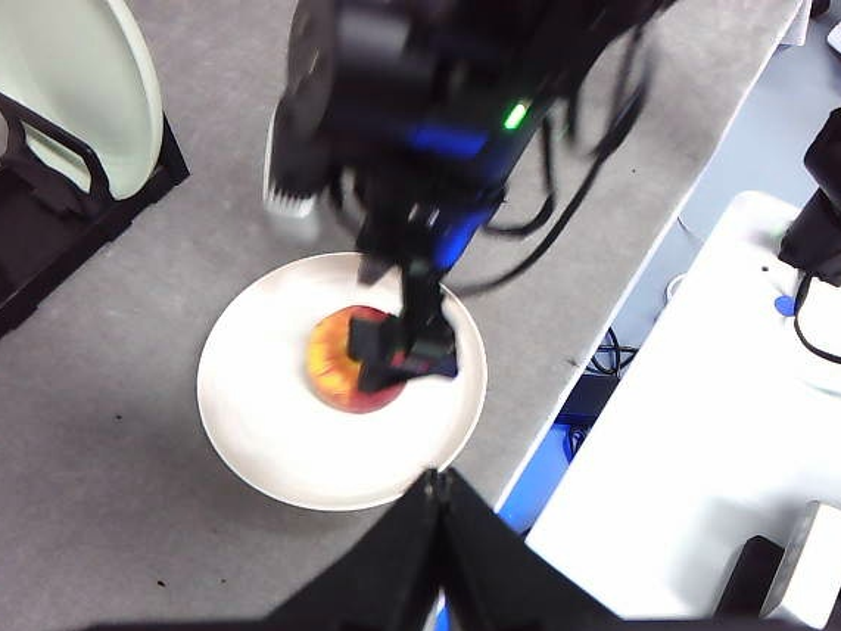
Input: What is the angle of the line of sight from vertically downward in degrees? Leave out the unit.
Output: 30
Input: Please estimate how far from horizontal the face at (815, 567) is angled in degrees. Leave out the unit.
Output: 3
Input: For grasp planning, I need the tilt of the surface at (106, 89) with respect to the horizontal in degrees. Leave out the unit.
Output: 72
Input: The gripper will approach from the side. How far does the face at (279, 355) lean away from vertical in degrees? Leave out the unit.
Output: 85
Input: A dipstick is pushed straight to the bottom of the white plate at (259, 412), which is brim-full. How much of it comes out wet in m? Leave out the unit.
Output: 0.015
